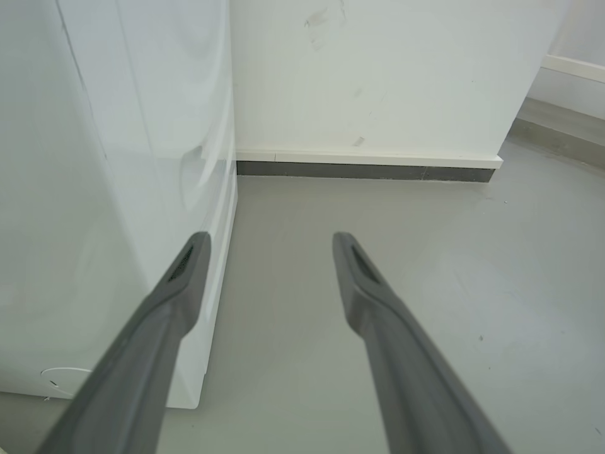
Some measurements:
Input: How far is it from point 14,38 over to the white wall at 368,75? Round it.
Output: 70 centimeters
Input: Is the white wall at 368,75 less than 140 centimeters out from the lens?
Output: yes
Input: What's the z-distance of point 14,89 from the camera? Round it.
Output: 12 centimeters
